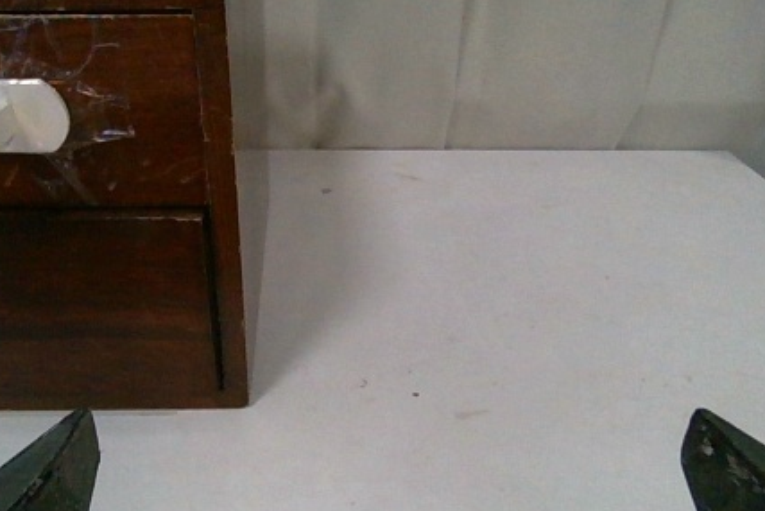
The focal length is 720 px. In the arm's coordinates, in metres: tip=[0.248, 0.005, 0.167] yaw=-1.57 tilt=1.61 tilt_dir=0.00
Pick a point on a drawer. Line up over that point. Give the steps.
Drawer: pixel (129, 49)
Going straight down, the gripper lands: below the picture
Error right in the picture ≈ -0.080 m
Error up in the picture ≈ 0.200 m
Picture right, in the arm's axes = (cos(yaw), sin(yaw)) = (cos(-1.57), sin(-1.57)) = (0.001, -1.000)
Picture up, in the arm's axes = (-sin(yaw), cos(yaw)) = (1.000, 0.001)
Move = error right × picture right + error up × picture up = -0.080 × (0.001, -1.000) + 0.200 × (1.000, 0.001) = (0.200, 0.080) m
Goal = tip + move = (0.248, 0.005) + (0.200, 0.080) = (0.448, 0.085) m
Length of the move = √(0.200² + 0.080²) = 0.215 m
Lined up already (within 0.02 m)? 0.215 ≥ 0.02, so no
